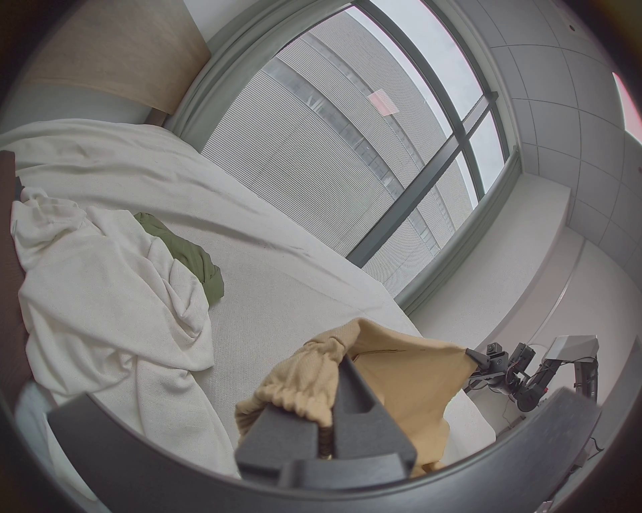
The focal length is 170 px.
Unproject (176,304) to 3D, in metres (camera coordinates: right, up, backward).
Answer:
(-0.130, -0.043, -0.125)

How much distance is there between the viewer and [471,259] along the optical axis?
1.62 meters

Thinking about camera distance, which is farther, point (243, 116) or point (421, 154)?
point (421, 154)

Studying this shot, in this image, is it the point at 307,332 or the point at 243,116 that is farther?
the point at 243,116

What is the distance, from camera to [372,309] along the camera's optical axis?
66.8cm

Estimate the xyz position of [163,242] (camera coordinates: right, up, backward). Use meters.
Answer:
(-0.188, 0.017, -0.162)

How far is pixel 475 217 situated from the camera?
145.7 cm

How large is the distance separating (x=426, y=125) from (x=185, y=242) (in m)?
1.75

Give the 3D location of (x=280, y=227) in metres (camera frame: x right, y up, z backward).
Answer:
(-0.161, 0.116, -0.680)

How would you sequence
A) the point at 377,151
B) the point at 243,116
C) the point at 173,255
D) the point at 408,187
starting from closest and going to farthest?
1. the point at 173,255
2. the point at 243,116
3. the point at 377,151
4. the point at 408,187

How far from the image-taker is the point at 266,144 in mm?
891

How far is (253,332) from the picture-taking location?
21.3 cm

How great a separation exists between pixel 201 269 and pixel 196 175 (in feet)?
1.54

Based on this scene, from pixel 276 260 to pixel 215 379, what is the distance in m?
0.31

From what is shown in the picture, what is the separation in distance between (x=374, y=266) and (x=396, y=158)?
2.990 feet

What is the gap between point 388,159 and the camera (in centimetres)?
115.1

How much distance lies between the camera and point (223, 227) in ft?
1.14

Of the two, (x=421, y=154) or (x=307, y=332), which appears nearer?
(x=307, y=332)

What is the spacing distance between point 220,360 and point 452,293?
2206 millimetres

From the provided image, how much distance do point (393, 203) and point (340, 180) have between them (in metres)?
0.53

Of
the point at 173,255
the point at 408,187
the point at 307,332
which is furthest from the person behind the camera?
the point at 408,187

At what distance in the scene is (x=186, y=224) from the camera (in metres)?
0.26

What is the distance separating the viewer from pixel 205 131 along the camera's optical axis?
670mm
